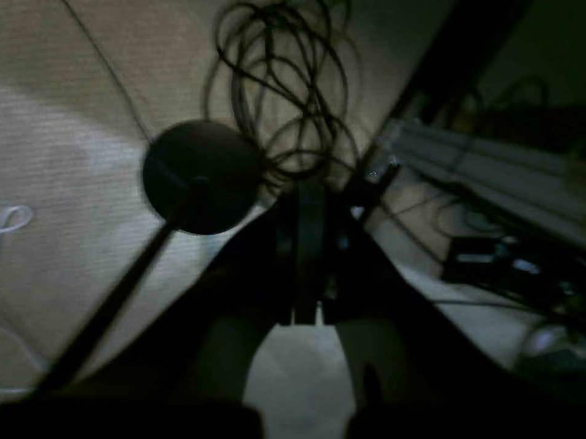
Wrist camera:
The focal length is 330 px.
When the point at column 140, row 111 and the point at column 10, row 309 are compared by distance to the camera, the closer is the point at column 140, row 111.
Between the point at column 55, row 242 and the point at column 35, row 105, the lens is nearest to the point at column 35, row 105.
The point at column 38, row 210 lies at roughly 17.6cm from the camera.
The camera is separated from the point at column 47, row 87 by 15.8cm.
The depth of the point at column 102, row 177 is 17.5cm.
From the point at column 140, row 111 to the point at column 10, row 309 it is 13.8cm.
